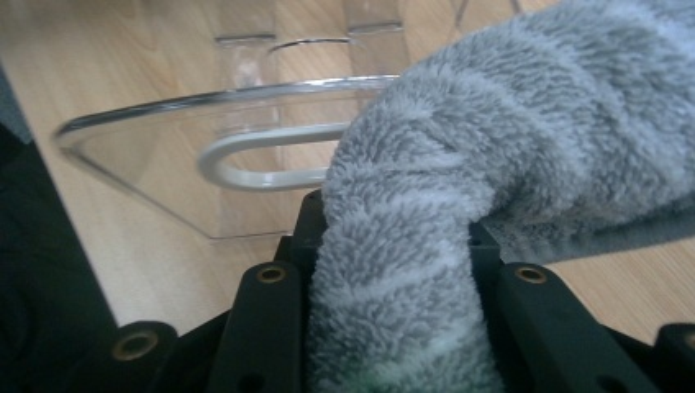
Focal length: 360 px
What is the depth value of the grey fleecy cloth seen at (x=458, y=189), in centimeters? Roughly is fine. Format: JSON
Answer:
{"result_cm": 8}
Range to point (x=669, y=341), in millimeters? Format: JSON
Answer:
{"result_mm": 57}
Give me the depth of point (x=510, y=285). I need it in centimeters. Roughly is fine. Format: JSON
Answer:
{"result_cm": 7}
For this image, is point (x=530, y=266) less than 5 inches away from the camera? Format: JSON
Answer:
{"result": true}
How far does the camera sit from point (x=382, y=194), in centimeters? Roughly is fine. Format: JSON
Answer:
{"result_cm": 7}
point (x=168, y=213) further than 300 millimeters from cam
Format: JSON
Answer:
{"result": false}
